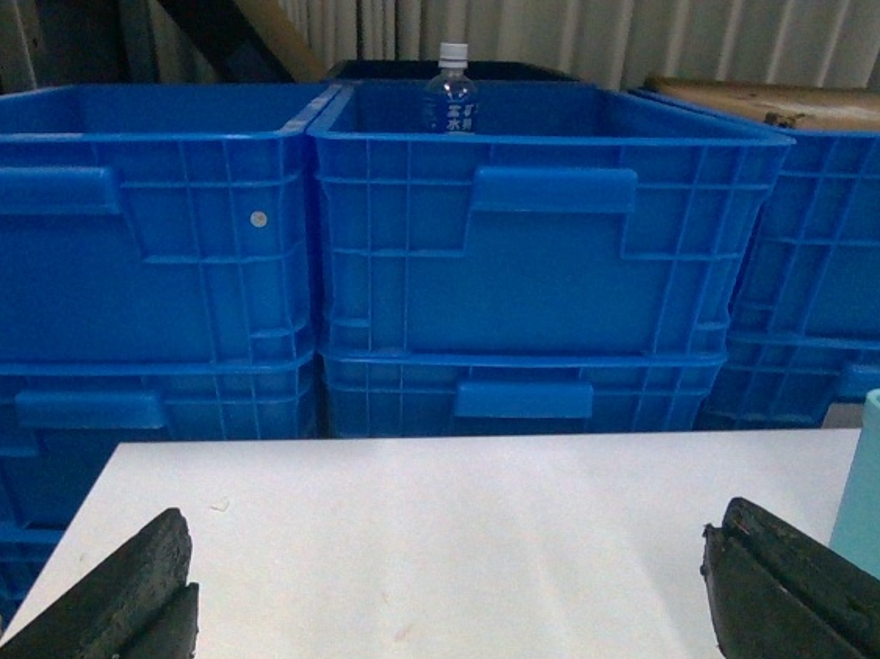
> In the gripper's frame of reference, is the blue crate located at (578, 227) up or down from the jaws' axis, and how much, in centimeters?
down: 5.2 centimeters
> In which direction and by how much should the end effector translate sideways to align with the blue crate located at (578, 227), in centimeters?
right: 11.7 centimeters
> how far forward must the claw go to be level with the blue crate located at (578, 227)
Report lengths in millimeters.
approximately 351 millimeters
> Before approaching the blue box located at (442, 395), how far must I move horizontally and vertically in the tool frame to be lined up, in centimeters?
right: 2.8 centimeters / down: 18.3 centimeters
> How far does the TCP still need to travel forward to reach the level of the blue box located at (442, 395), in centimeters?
approximately 34.8 centimeters
